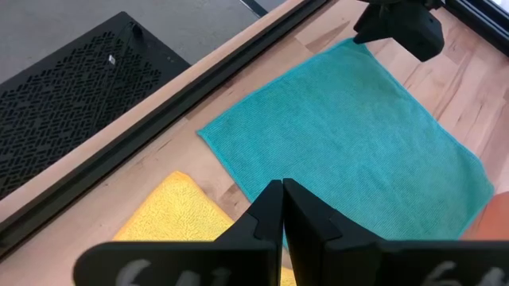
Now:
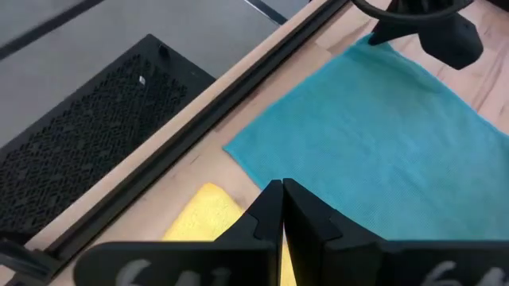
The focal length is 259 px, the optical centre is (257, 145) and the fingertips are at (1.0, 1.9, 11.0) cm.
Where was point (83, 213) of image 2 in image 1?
[34, 196]
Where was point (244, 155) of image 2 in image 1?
[218, 142]
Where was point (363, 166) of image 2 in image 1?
[334, 162]
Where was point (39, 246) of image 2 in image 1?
out of view
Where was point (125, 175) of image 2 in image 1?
[84, 158]
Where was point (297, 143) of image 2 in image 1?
[272, 134]
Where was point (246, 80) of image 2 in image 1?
[225, 67]
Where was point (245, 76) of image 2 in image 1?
[224, 62]
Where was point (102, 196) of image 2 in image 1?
[58, 179]
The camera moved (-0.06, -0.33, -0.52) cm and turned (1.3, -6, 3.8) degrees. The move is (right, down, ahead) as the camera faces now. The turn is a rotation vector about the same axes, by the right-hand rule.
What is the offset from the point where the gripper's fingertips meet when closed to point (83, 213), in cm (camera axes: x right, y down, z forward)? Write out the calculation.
Same point in image 1: (34, 196)
Lens distortion: small
With the camera's turn undone = (34, 196) rotated by (-1.3, 6, -3.8) degrees = (80, 211)
Shift in x = 80 - 83 = -3 px, too small to triangulate
Estimated depth ~ 24.8 cm
Right of the camera ~ -16.8 cm
Down from the camera ~ 6.6 cm
Offset = (right, down, depth) - fingertips = (-16.8, 6.6, 24.8) - (1.0, 1.9, 11.0) = (-17.8, 4.7, 13.8) cm
Would closing now pinch that exact spot? no
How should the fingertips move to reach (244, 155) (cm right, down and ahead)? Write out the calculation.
Same point in image 1: (218, 142)
Lens distortion: small
With the camera's turn undone = (218, 142) rotated by (-1.3, 6, -3.8) degrees = (245, 150)
Shift in y = 150 - 155 = -5 px, too small to triangulate
Estimated depth ~ 30.0 cm
Right of the camera = (x - centre x) * depth / focal length = (244 - 257) * 30.0 / 259 = -1.5 cm
Down from the camera = (y - centre y) * depth / focal length = (155 - 145) * 30.0 / 259 = 1.2 cm
Offset = (right, down, depth) - fingertips = (-1.5, 1.2, 30.0) - (1.0, 1.9, 11.0) = (-2.5, -0.7, 19.0) cm
Would closing now pinch that exact spot? no
